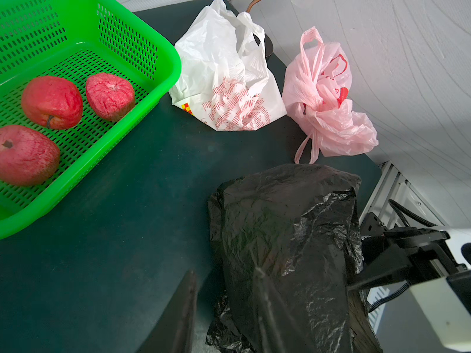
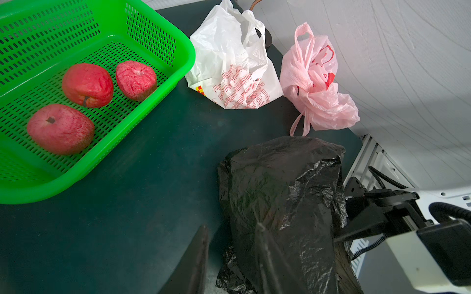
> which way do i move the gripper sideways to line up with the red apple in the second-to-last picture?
Left.
